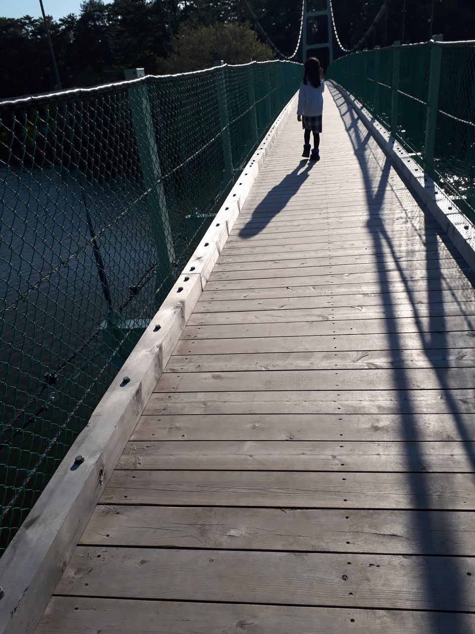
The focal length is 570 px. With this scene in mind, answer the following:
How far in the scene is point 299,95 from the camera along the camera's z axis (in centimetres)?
629

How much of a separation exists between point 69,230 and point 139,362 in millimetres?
5523

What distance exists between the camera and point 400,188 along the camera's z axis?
4.68m

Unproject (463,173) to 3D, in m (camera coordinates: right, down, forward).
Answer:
(1.76, -1.11, 4.41)

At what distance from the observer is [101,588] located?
1.39 meters

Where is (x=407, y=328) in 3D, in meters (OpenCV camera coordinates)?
(0.73, 0.05, 2.44)

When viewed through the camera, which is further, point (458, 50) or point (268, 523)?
point (458, 50)

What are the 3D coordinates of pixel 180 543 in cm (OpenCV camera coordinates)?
(-15, 59, 149)

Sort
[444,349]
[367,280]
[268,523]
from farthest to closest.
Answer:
[367,280]
[444,349]
[268,523]

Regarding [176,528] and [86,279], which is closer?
[176,528]

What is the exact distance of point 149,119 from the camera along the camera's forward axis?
320 cm

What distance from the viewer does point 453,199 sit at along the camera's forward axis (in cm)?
374

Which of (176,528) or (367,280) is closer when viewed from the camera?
(176,528)

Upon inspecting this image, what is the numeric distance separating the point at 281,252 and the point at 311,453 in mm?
2029

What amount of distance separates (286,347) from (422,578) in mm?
1224

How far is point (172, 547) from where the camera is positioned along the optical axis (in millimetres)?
1481

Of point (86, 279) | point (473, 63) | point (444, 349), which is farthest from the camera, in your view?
point (86, 279)

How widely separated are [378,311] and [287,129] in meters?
8.17

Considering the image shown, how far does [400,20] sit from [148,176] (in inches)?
2022

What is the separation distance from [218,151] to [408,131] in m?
2.01

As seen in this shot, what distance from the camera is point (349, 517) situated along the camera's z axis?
1.52 meters

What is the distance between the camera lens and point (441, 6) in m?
41.8

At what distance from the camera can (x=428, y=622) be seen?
1224 mm
